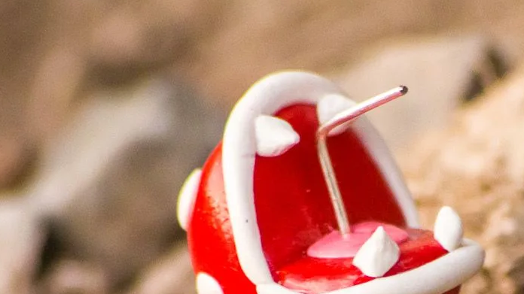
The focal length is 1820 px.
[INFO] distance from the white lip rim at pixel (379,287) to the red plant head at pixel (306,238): 0.6 inches
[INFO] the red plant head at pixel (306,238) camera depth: 7.8 inches
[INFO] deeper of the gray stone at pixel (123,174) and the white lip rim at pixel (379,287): the gray stone
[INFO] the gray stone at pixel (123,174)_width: 1.3 inches
